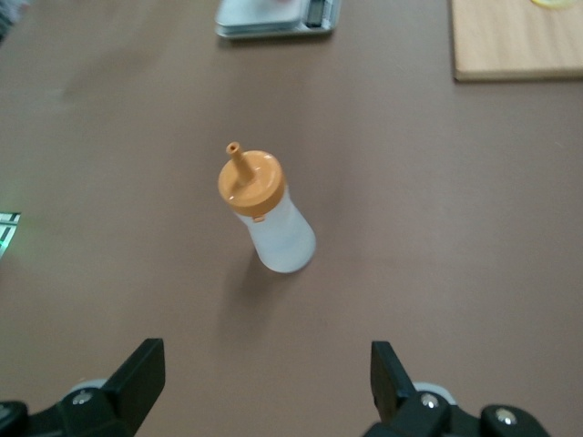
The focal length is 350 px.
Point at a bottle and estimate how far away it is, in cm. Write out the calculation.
Pixel: (251, 179)
Opposite edges: (240, 218), (289, 194)
Apparent size = sqrt((289 - 240)^2 + (218 - 194)^2) = 55 px
True size ≈ 4.6 cm
Depth = focal length * true size / apparent size = 350 * 4.6 / 55 = 29.3 cm
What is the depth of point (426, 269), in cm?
38.3
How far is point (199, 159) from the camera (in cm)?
50.8
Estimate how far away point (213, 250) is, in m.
0.44
